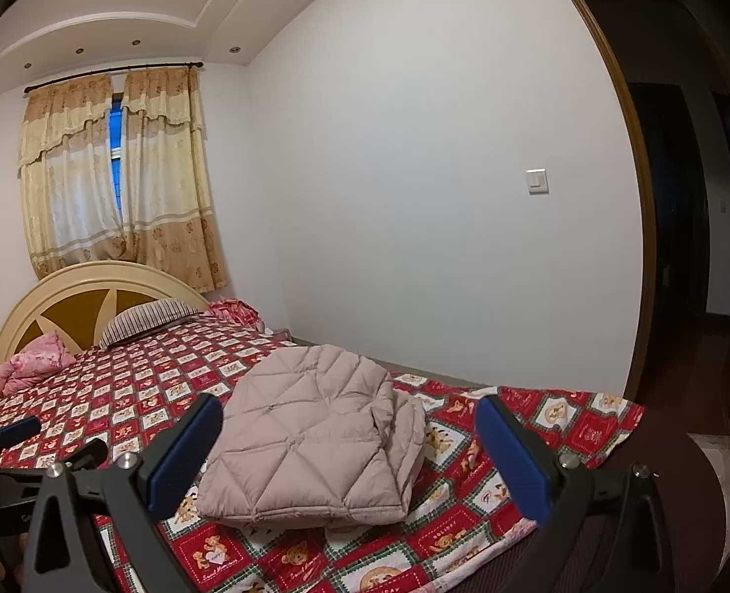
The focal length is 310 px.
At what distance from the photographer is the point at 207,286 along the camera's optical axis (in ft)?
6.143

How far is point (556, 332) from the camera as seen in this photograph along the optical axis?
1193 millimetres

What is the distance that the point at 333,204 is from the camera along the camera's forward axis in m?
1.760

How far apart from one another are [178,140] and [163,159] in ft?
0.633

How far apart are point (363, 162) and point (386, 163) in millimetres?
146

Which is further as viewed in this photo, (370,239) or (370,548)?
(370,239)

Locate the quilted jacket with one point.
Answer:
(314, 437)

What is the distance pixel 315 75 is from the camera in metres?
1.517

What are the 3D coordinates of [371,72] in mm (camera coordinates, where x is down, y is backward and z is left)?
(-1184, -1310, -50)

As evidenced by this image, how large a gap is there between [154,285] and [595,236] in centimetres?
232.8

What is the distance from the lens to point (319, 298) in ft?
6.875

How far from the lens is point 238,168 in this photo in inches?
78.90

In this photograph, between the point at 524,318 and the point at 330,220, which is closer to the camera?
the point at 524,318

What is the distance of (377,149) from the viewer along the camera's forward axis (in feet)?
4.779

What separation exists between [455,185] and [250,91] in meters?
1.874

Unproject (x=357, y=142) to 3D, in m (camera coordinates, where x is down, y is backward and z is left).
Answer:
(-0.833, -1.514, 0.033)

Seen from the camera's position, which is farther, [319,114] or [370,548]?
[319,114]

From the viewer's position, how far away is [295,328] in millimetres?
2383
